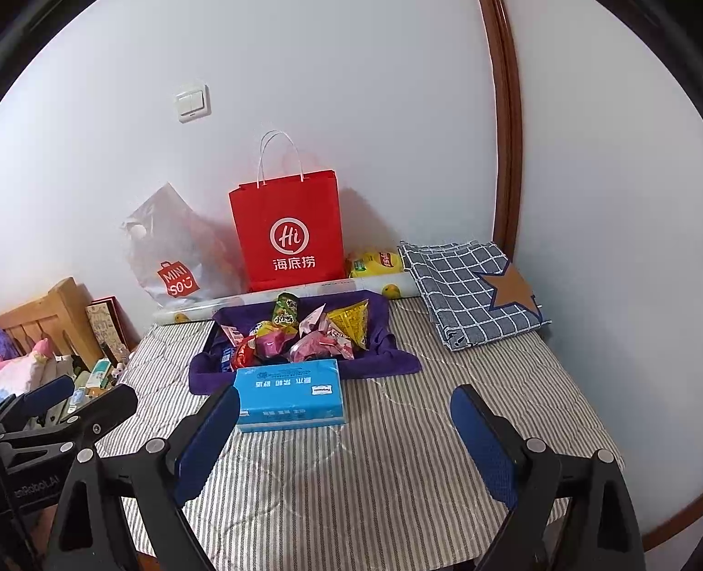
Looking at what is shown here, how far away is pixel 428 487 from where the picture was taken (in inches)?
10.48

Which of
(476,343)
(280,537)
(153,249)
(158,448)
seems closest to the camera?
(158,448)

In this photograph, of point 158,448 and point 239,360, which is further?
point 239,360

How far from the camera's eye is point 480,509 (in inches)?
8.95

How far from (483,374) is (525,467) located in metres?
0.412

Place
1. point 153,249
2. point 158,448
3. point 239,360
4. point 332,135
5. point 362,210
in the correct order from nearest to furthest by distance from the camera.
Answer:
point 158,448
point 239,360
point 153,249
point 332,135
point 362,210

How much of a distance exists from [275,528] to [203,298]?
52.1 centimetres

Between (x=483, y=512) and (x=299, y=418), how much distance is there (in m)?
0.273

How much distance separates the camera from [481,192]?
0.705 metres

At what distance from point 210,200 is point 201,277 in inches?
8.65

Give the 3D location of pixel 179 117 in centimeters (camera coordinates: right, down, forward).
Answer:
(-42.8, -44.1, 52.3)

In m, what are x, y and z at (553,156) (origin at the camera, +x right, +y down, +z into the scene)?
(0.466, -0.312, 0.476)

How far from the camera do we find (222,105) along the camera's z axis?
53.5cm

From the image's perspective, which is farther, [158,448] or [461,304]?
[461,304]

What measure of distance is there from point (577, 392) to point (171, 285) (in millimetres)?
881

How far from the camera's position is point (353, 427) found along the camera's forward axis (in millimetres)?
357

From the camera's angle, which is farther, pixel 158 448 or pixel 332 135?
pixel 332 135

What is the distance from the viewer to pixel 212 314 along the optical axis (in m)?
0.585

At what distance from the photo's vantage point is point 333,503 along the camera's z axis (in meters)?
0.258

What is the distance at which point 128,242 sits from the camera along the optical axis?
0.490 metres

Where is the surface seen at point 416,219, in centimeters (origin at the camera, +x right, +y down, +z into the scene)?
(17.5, -18.0, 73.1)

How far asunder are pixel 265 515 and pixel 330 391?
7.42 inches

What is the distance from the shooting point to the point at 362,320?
472 mm
